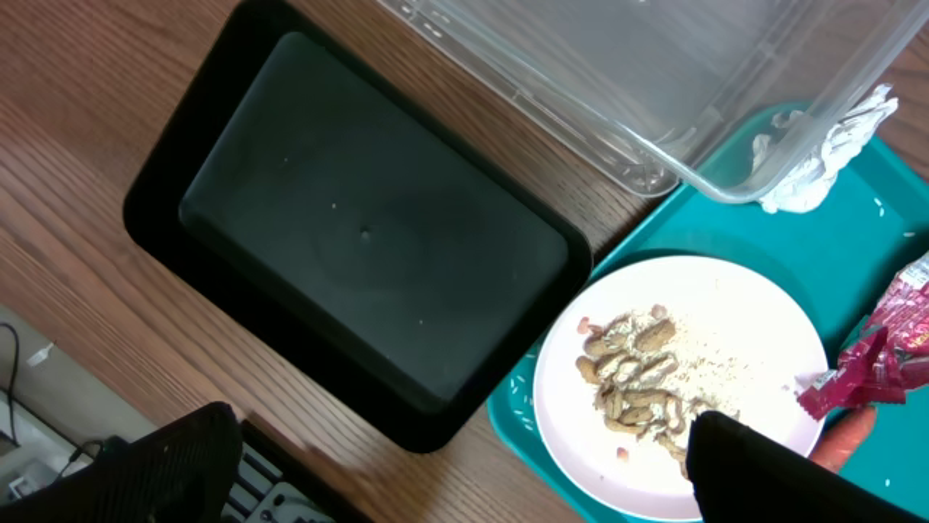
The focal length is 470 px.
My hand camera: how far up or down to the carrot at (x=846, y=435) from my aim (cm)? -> 16cm down
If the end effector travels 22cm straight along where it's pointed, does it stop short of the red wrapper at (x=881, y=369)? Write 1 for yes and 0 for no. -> 0
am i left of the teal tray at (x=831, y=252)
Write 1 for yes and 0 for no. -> 1
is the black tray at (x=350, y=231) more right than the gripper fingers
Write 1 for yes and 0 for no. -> 0
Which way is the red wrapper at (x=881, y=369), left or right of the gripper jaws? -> Right
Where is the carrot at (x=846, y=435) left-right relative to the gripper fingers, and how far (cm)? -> 25cm to the right
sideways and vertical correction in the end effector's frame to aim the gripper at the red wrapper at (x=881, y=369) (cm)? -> 26cm to the right / 12cm down
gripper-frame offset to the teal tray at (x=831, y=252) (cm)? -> 24cm to the right / 5cm down / 21cm forward
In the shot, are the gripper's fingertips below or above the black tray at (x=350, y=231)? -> Below
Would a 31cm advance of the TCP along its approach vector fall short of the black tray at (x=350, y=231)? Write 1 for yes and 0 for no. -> 0
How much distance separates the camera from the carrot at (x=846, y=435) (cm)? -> 31cm
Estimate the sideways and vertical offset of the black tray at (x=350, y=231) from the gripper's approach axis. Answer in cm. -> 8cm to the left / 6cm down
